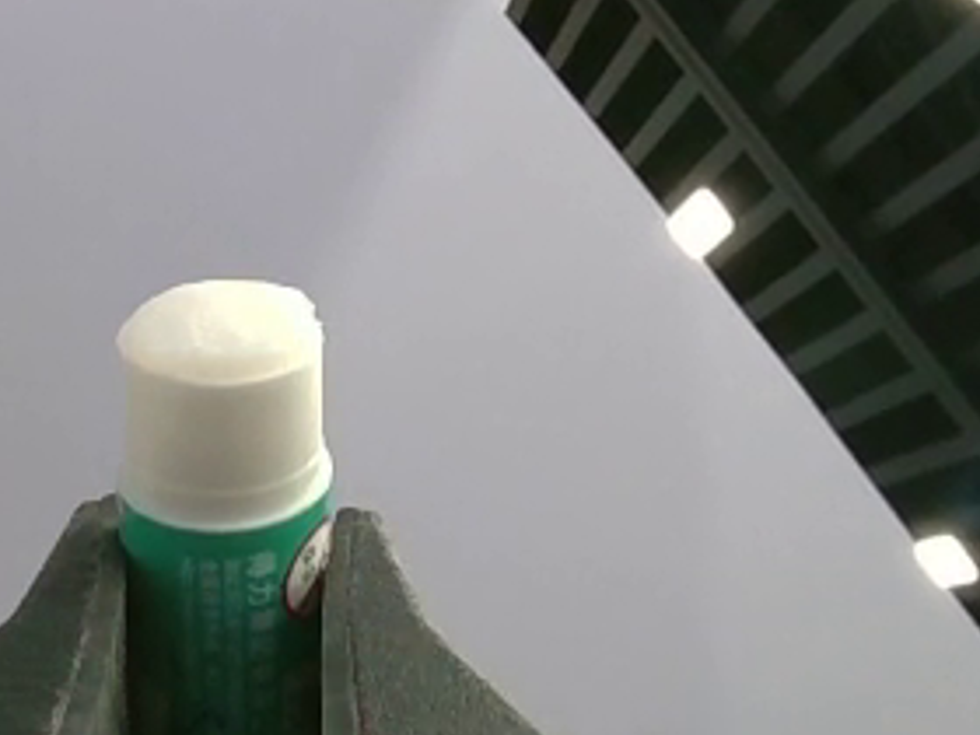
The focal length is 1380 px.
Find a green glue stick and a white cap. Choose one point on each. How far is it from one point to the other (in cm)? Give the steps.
Green glue stick: pixel (229, 467), depth ~ 11.5 cm
White cap: pixel (218, 355), depth ~ 11.2 cm
Gap across the image ~ 0.9 cm
Depth gap = 11.5 - 11.2 = 0.3 cm
Total distance = sqrt(gap across the image**2 + depth gap**2) = sqrt(0.9**2 + 0.3**2) = 0.9 cm
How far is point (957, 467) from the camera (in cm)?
282.4
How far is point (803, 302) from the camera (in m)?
3.005
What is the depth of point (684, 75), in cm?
281.1
